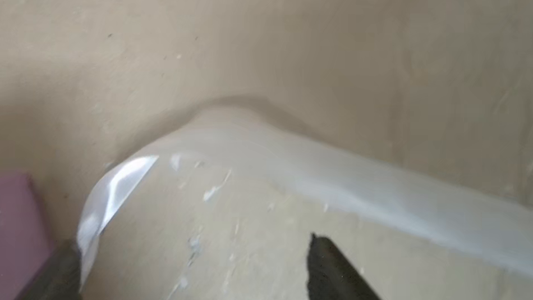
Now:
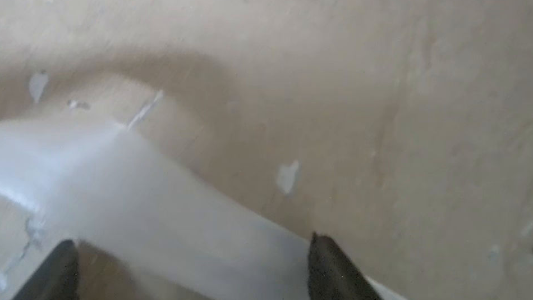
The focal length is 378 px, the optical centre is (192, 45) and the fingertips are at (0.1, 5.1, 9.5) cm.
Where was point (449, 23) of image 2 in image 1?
[418, 41]
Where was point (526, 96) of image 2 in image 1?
[495, 71]
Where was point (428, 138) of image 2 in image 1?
[428, 122]
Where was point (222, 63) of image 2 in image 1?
[276, 107]
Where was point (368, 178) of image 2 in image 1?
[392, 162]
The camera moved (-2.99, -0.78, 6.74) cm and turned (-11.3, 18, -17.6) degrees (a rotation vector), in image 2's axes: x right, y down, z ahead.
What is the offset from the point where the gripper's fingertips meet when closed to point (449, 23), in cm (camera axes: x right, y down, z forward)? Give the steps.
In image 1: (418, 41)
Lens distortion: small
Corrected for the turn = (418, 41) rotated by (11.3, -18, 17.6) degrees = (283, 15)
Parallax in x = 283 - 449 = -166 px
Pixels from centre = 283 - 192 = 91 px
Depth = (focal length × move right - pixels from centre × move ahead) / parallax = (378 × (-2.99) - 91 × 6.74) / (-166) = (-1130.22 - 613.34) / (-166) = -1743.56 / (-166) = 10.5 cm
Right of the camera = (x - centre x) × depth / focal length = (449 - 192) × 10.5 / 378 = 7.1 cm
Down from the camera = (y - centre y) × depth / focal length = (23 - 45) × 10.5 / 378 = -0.6 cm
Offset = (right, down, depth) - fingertips = (7.1, -0.6, 10.5) - (0.1, 5.1, 9.5) = (7.0, -5.7, 1.0) cm
Between the fingers? no
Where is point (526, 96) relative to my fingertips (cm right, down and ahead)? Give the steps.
In image 1: (495, 71)
Lens distortion: small
Corrected for the turn = (495, 71) rotated by (11.3, -18, 17.6) degrees = (327, 57)
Parallax in x = 327 - 526 = -199 px
Pixels from centre = 327 - 192 = 135 px
Depth = (focal length × move right - pixels from centre × move ahead) / parallax = (378 × (-2.99) - 135 × 6.74) / (-199) = (-1130.22 - 909.9) / (-199) = -2040.12 / (-199) = 10.3 cm
Right of the camera = (x - centre x) × depth / focal length = (526 - 192) × 10.3 / 378 = 9.1 cm
Down from the camera = (y - centre y) × depth / focal length = (96 - 45) × 10.3 / 378 = 1.4 cm
Offset = (right, down, depth) - fingertips = (9.1, 1.4, 10.3) - (0.1, 5.1, 9.5) = (9.0, -3.7, 0.8) cm
Between the fingers? no
